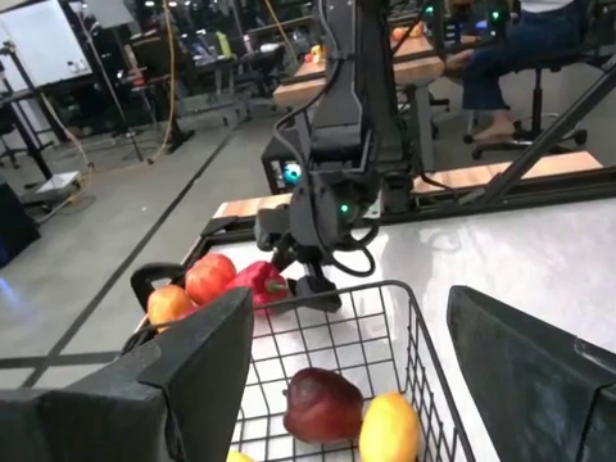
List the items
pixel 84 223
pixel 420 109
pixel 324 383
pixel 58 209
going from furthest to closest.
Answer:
pixel 58 209
pixel 84 223
pixel 420 109
pixel 324 383

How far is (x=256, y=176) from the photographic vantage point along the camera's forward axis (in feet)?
10.563

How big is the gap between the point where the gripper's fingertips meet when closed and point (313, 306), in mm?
363

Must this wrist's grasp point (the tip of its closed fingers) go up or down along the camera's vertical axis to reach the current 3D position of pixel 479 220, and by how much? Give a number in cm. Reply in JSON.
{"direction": "up", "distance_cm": 3.8}

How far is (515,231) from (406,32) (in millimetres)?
1875

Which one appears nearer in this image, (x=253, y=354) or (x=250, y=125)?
(x=253, y=354)

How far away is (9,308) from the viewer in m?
2.349

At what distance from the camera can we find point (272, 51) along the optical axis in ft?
11.470

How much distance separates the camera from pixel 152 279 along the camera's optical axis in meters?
0.685

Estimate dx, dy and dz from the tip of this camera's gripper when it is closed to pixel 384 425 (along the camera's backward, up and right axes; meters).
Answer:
(-0.229, -0.140, 0.052)

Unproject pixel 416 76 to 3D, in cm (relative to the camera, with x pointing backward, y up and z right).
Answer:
(-178.9, 66.7, 46.8)

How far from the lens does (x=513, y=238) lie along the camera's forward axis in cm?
60.6

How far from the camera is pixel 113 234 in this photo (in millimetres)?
2884

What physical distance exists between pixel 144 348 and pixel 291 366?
1.450 ft

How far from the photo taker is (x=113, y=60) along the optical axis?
386.2 centimetres

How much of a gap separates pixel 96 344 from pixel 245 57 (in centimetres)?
264.0

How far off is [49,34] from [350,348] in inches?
174.68

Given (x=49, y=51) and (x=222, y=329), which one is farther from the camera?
(x=49, y=51)

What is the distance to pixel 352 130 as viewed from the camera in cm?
44.5

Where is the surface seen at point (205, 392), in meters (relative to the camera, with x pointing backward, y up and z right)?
(-0.072, -0.028, -0.018)

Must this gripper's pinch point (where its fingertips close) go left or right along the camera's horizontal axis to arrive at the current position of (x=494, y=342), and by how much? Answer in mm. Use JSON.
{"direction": "right", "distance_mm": 26}

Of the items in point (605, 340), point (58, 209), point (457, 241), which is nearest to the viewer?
point (605, 340)

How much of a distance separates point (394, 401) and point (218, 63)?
376.6cm

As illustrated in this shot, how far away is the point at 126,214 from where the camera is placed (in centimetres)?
312.5

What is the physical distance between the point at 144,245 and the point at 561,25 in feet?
8.693

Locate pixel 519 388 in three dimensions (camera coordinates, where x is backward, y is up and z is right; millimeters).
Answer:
(-75, -29, 38)

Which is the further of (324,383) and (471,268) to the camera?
(471,268)
